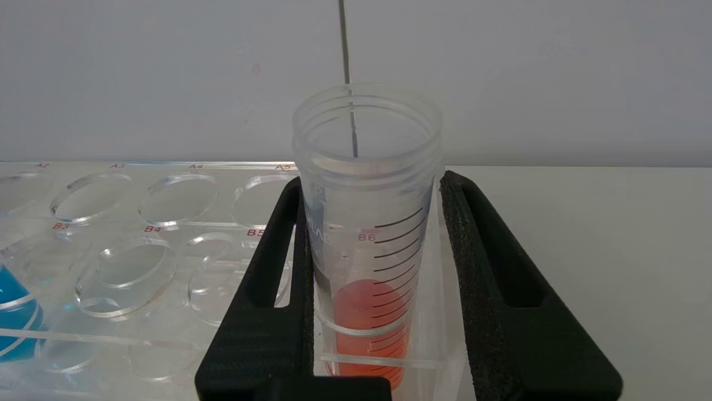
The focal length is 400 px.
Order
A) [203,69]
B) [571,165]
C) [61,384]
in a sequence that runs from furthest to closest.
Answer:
[571,165]
[203,69]
[61,384]

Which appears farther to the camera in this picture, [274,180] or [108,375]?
[274,180]

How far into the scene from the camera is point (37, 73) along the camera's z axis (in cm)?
26.4

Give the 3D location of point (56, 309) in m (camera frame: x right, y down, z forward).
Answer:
(-0.152, 0.056, 0.197)

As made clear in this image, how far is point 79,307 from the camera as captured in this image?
19.9 centimetres

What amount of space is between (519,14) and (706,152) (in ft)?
0.540

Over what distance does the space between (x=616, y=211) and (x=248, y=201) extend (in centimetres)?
23.4

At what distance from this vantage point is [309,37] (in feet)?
0.766

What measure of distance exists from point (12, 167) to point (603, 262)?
0.437 m

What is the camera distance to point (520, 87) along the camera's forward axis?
245 millimetres

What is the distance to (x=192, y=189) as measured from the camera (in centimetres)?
27.3

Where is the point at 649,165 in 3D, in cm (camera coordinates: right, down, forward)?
(20.1, -2.4, 27.5)

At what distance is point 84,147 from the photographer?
0.303 metres

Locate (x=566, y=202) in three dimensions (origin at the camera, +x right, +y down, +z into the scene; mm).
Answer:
(135, 2, 259)

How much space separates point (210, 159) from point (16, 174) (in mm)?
164

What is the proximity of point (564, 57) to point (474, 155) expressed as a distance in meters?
0.080

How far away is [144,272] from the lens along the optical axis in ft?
0.716

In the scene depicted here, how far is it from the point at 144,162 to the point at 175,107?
0.062m

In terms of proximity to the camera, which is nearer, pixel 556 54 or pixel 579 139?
pixel 556 54

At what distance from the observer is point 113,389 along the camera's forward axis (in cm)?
17.8

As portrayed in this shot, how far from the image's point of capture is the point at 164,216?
25.3 centimetres

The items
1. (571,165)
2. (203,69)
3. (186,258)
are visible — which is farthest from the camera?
(571,165)

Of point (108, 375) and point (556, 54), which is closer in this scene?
point (108, 375)
